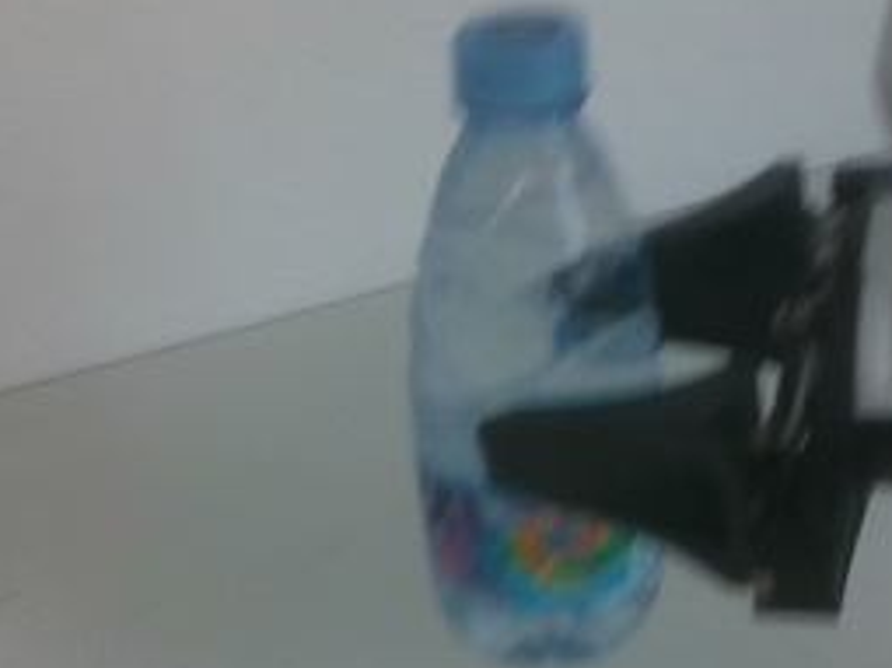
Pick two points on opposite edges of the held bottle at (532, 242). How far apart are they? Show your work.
Physical span ≈ 17.1 cm
Edges: (529, 8), (539, 662)
Span in the image = √((539 - 529)² + (662 - 8)²) = 654 px
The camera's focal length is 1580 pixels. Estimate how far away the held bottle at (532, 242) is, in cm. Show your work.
Depth = focal length · physical span / span in the image = 1580 · 17.1 / 654 = 41.3 cm
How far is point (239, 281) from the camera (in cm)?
67.0
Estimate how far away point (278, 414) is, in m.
0.65
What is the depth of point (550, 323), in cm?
38.1
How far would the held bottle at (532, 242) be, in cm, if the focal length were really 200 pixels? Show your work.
Depth = focal length · physical span / span in the image = 200 · 17.1 / 654 = 5.2 cm
